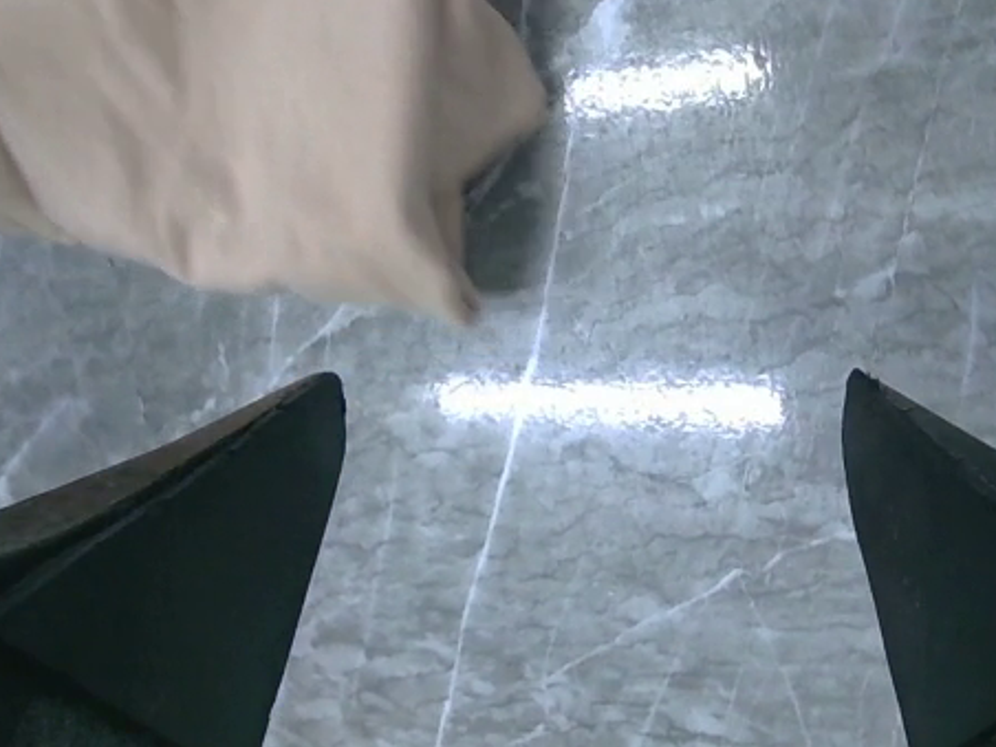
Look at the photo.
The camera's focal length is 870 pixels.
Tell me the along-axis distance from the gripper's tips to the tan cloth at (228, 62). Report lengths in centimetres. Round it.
14

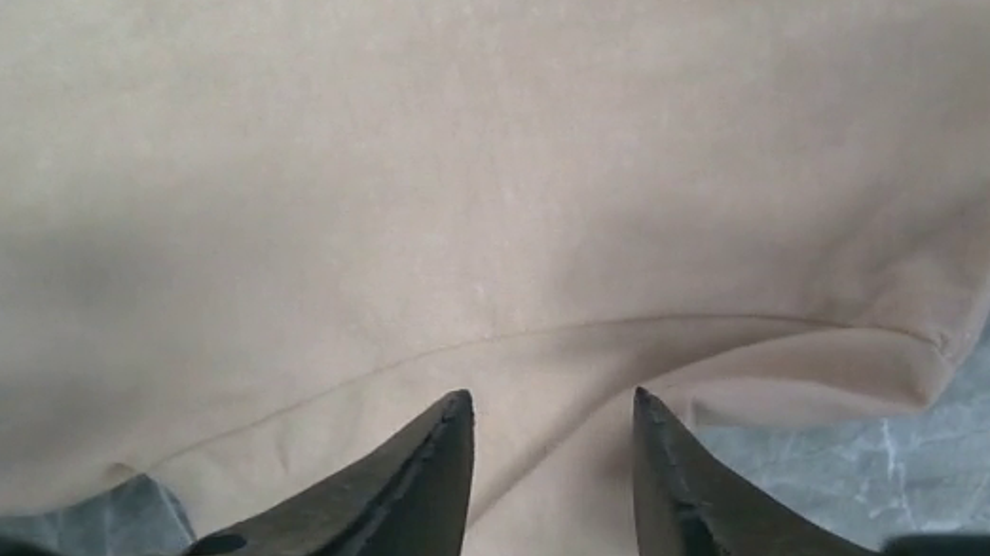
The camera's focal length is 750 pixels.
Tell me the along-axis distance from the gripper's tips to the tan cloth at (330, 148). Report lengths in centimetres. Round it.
7

